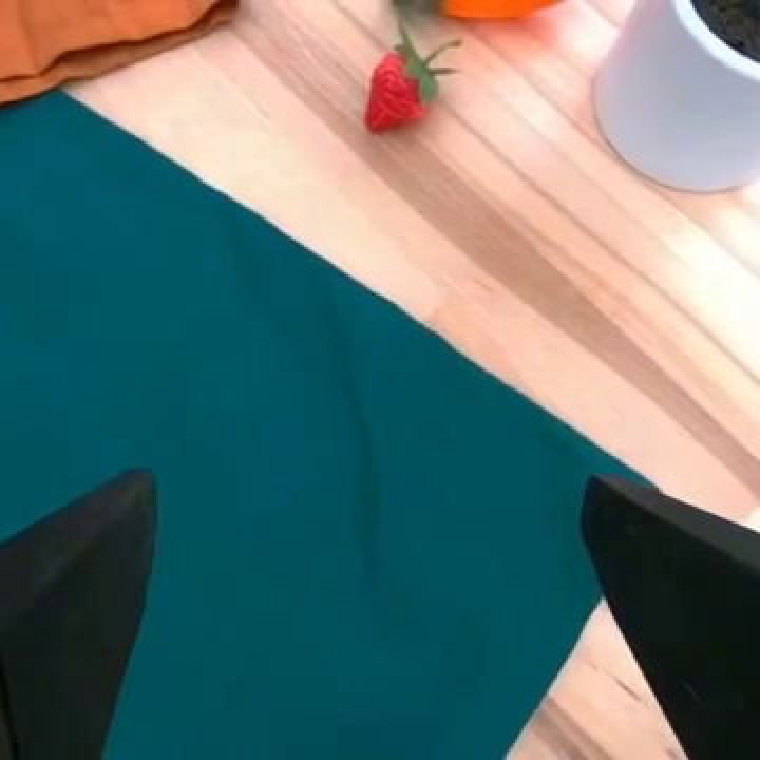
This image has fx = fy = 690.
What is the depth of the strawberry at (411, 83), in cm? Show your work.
True span ≈ 2.8 cm
Endpoints: (379, 64), (433, 97)
Span in the image = sqrt((433 - 379)^2 + (97 - 64)^2) = 63 px
Depth = focal length * true span / span in the image = 690 * 2.8 / 63 = 30.7 cm
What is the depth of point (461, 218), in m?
0.318
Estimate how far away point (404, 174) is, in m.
0.324
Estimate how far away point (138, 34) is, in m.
0.337
